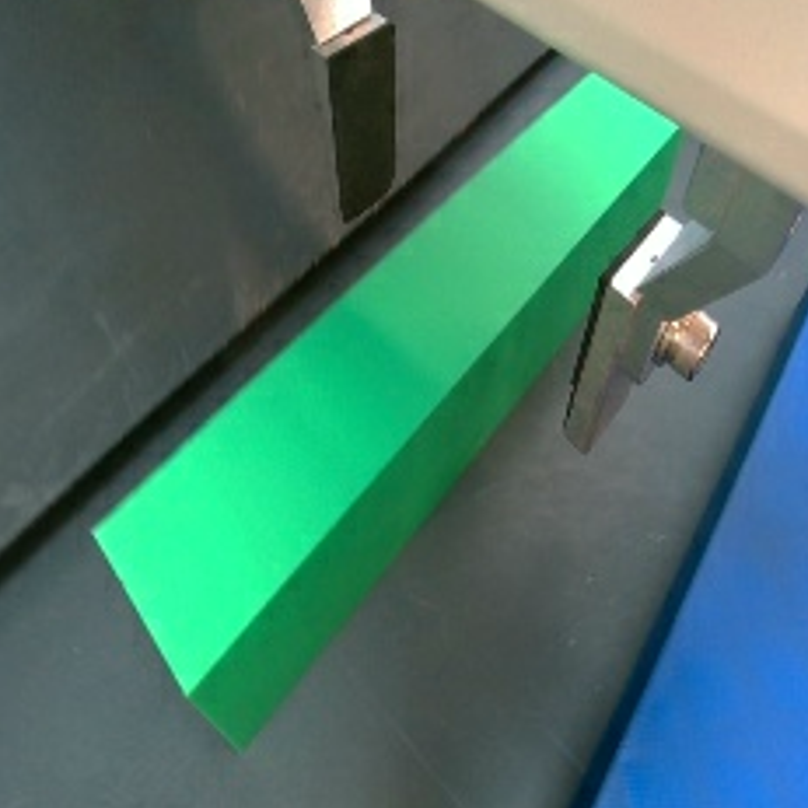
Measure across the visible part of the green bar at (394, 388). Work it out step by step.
Physical size ≈ 5.1 cm
Opposite edges: (316, 326), (474, 452)
Apparent size = √((474 - 316)² + (452 - 326)²) = 202 px
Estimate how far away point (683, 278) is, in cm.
10.2
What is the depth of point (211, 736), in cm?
13.0
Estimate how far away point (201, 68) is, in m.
0.169
